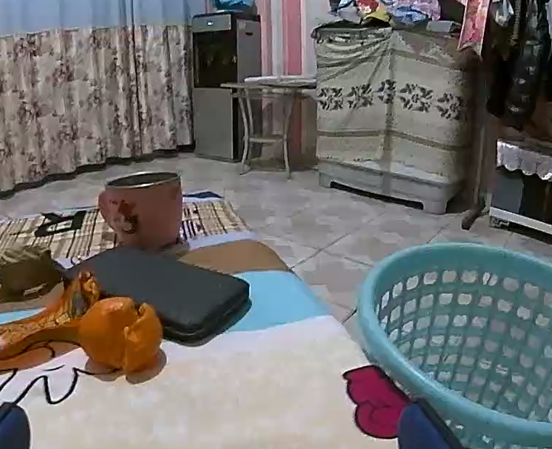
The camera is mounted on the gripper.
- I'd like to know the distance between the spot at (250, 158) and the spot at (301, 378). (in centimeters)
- Best guess: 269.9 cm.
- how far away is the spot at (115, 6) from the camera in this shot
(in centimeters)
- The depth is 253.9 cm.
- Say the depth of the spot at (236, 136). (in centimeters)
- I'd estimate 294.4 cm.
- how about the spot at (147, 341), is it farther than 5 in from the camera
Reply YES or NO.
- YES
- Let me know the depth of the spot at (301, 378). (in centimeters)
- 26.5 cm, roughly.
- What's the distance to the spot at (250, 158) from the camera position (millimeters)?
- Maybe 2906 mm.
